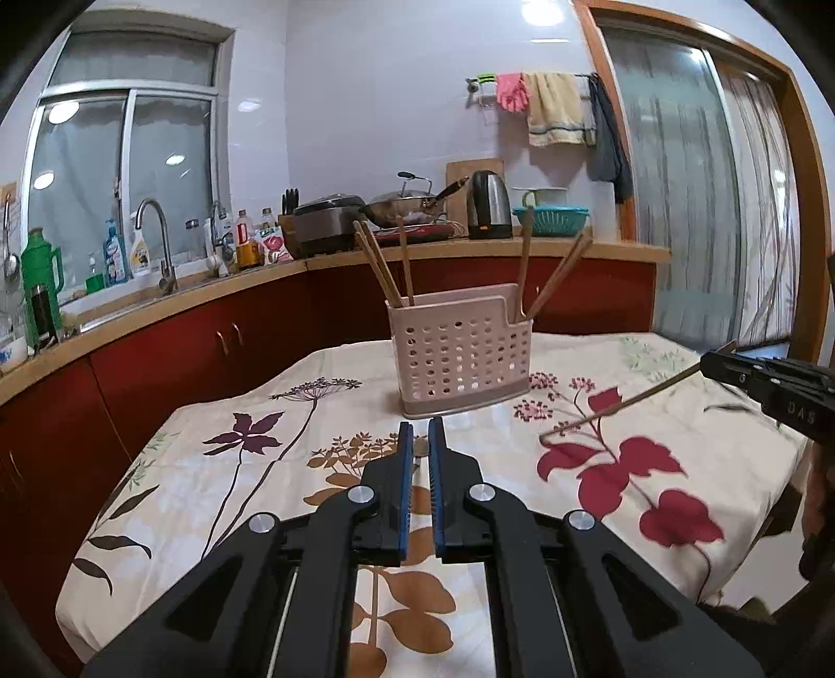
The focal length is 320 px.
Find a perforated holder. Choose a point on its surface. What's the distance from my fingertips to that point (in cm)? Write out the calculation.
Where the fingertips would meet: at (419, 434), depth ≈ 13.1 cm
Perforated holder: at (459, 351), depth ≈ 38.8 cm
Ahead = object depth - fingertip depth = 38.8 - 13.1 = 25.7 cm
Right of the fingertips ≈ 4.9 cm
Down from the fingertips ≈ -3.4 cm
Straight-line distance = √(ahead² + right² + down²) = √(25.7² + 4.9² + (-3.4)²) = 26.4 cm
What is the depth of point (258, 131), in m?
1.290
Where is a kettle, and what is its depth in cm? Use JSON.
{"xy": [488, 205], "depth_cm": 90.4}
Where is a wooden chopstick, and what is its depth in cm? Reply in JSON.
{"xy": [598, 415], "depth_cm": 36.1}
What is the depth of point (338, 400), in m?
0.472
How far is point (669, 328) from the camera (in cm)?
133.2
